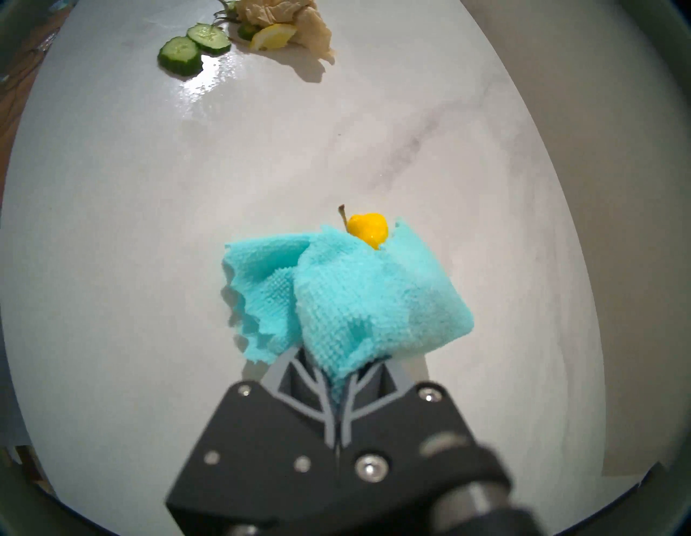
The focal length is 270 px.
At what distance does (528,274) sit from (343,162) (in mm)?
282

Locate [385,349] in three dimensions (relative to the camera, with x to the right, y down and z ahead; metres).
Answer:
(0.014, 0.027, 0.082)

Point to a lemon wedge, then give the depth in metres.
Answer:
[272,37], 0.163 metres

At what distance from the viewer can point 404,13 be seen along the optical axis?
32.3 cm

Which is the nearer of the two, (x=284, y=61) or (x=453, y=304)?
(x=453, y=304)

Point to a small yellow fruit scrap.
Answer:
[368,226]

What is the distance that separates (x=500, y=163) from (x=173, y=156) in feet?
1.284

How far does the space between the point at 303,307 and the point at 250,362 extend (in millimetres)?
56

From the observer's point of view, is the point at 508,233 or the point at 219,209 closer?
the point at 219,209

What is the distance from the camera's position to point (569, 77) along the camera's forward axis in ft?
1.764

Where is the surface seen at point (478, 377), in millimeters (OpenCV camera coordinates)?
(118, 97, 213)

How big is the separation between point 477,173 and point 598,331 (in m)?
0.549

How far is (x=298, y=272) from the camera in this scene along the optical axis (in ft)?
0.316

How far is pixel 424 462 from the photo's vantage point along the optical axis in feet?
0.152

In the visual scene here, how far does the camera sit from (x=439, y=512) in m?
0.038

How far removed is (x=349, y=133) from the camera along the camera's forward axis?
7.67 inches

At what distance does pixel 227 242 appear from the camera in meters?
0.130

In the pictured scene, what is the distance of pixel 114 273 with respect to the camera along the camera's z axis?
100 mm
